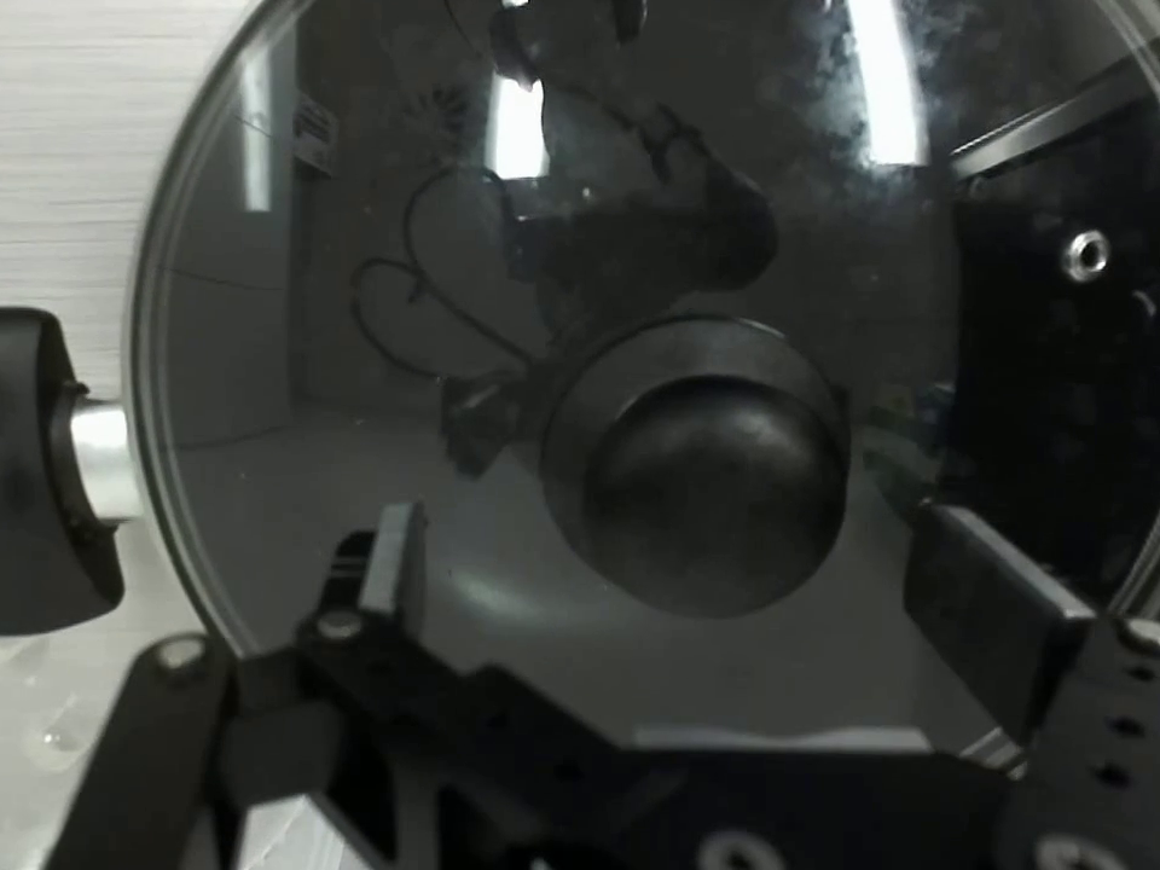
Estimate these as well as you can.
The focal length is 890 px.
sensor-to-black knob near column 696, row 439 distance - 0.149 meters
